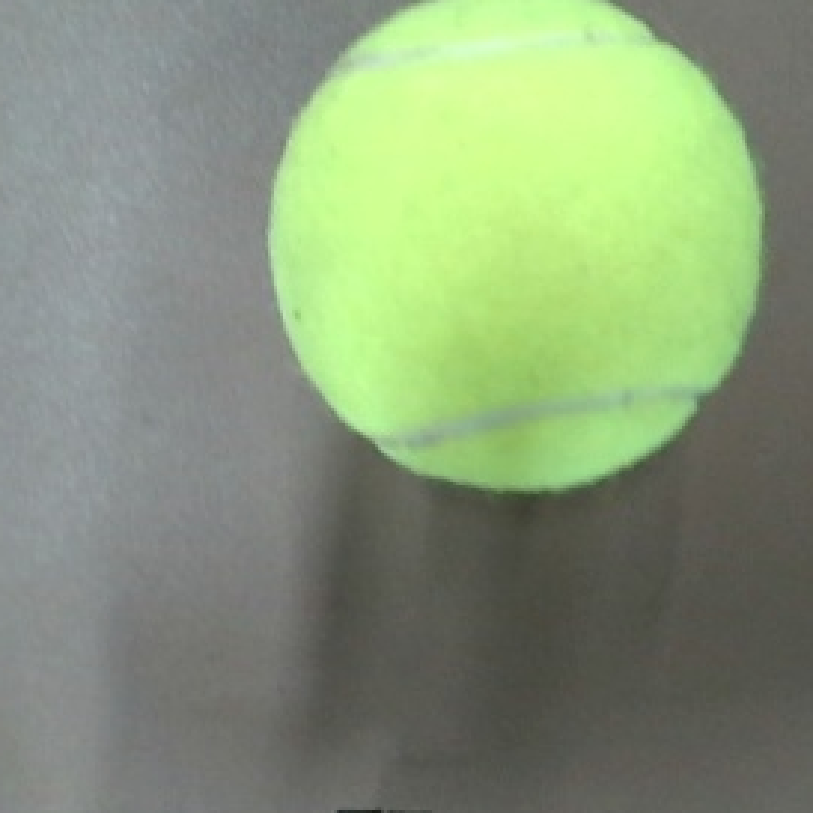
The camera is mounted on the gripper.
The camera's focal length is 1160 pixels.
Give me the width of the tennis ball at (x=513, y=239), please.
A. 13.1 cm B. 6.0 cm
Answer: B. 6.0 cm
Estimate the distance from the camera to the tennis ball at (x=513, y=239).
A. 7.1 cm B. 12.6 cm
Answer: B. 12.6 cm
